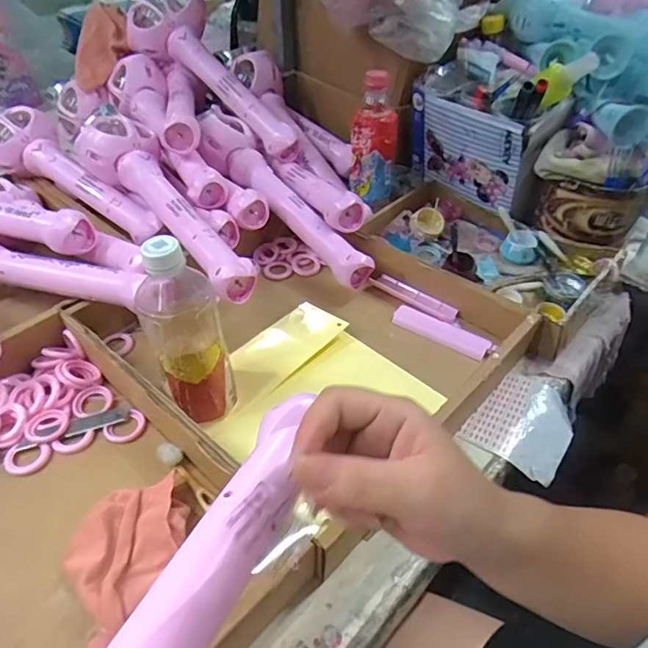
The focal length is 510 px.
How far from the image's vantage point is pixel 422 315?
60.5cm

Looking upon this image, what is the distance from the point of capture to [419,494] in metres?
0.223

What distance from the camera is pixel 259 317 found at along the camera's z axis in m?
0.604

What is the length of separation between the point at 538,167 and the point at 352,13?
1.002ft

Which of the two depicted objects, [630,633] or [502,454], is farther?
[502,454]

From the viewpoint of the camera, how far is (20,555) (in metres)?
0.403

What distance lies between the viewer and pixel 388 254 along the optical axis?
64.6 cm

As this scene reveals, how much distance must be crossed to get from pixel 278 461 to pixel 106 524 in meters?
0.196

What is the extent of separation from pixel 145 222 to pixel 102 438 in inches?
10.58

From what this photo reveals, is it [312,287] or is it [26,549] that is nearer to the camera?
[26,549]

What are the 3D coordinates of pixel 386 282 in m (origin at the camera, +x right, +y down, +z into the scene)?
(0.079, -0.052, 0.647)

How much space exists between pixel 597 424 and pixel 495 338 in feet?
1.359

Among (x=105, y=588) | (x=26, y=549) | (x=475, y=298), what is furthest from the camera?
(x=475, y=298)

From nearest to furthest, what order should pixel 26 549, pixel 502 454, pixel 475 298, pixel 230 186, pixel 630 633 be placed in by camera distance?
pixel 630 633 < pixel 26 549 < pixel 502 454 < pixel 475 298 < pixel 230 186

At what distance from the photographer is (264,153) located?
729mm

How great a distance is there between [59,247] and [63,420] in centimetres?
19.6

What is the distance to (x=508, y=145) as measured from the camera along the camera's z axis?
2.134ft

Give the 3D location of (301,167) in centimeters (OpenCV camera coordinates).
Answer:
(-3.1, -21.9, 72.1)

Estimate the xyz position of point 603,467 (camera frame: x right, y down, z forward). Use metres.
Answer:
(0.492, 0.253, 0.904)

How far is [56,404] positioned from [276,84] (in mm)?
553

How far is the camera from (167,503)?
41.4cm

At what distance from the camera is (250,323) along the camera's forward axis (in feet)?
1.970
